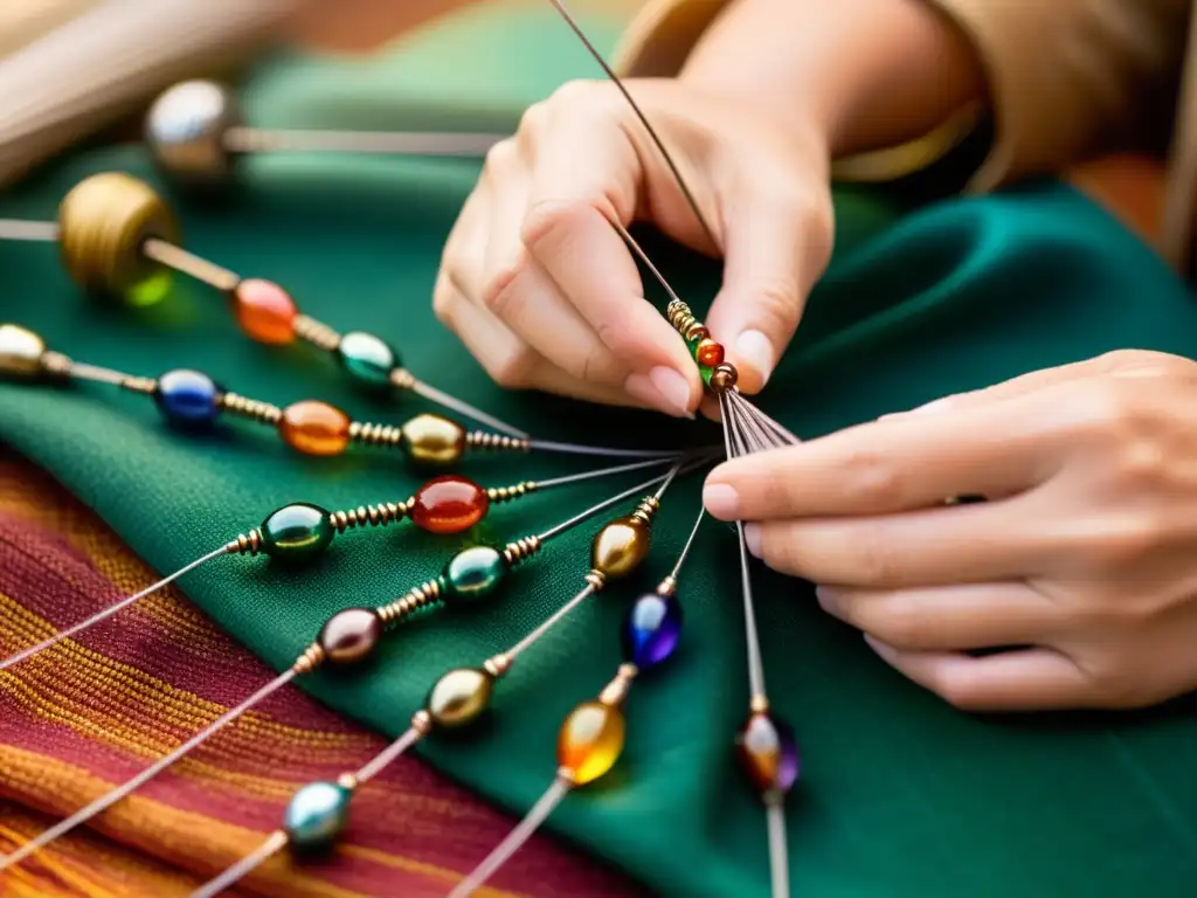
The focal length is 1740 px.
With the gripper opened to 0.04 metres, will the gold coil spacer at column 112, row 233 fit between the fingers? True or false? True.
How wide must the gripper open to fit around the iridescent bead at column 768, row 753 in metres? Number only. 0.007
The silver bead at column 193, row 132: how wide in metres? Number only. 0.017
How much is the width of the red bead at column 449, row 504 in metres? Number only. 0.008
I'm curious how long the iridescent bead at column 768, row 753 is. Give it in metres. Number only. 0.010
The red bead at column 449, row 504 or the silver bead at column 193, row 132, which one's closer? red bead
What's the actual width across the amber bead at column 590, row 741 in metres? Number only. 0.010
